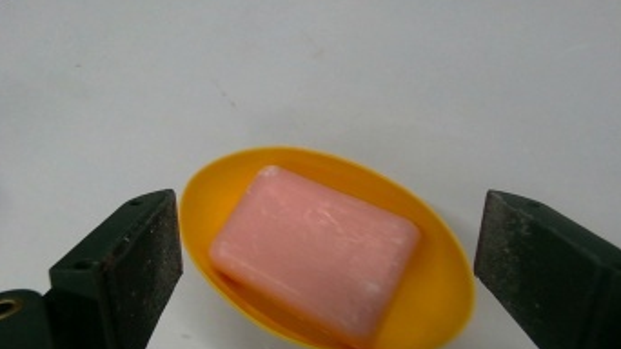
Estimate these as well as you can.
what length is the pink soap bar at 311,246
(1) 0.073 m
(2) 0.043 m
(3) 0.026 m
(4) 0.121 m
Answer:
1
need width of the pink soap bar at 311,246
(1) 0.051 m
(2) 0.013 m
(3) 0.025 m
Answer:
1
Next, the distance between the yellow bowl at 431,308 and the pink soap bar at 311,246.
(1) 0.033 m
(2) 0.051 m
(3) 0.123 m
(4) 0.079 m
Answer:
2
What's the end-to-end length of the yellow bowl at 431,308?
(1) 0.501 m
(2) 0.128 m
(3) 0.253 m
(4) 0.064 m
Answer:
2
Looking at the picture, what's the actual width of the yellow bowl at 431,308?
(1) 0.075 m
(2) 0.039 m
Answer:
1
